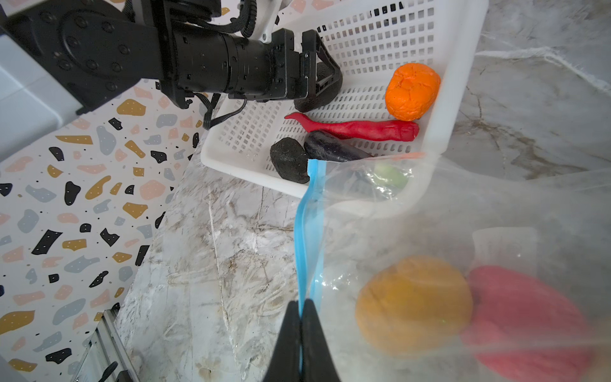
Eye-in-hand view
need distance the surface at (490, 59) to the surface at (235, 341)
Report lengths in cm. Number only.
49.4
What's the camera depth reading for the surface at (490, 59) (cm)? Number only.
26.8
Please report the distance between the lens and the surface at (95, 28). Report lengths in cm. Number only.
14.6
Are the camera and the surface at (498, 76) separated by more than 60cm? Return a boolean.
false
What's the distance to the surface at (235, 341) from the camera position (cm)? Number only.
31.4
